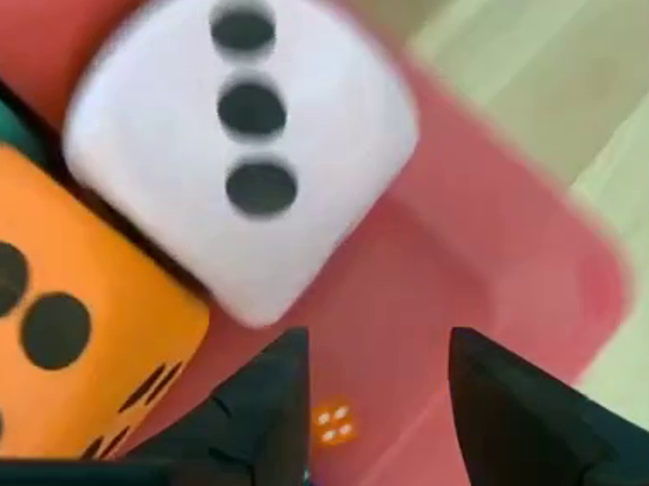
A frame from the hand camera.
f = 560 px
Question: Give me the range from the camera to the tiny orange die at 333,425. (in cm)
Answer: 19.9

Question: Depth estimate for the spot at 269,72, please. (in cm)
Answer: 13.7

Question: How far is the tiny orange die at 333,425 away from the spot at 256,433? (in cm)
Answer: 14.2

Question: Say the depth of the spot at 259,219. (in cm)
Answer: 13.1

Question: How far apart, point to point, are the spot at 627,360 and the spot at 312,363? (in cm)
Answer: 12.5

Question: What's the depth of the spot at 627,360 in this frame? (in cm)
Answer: 21.7

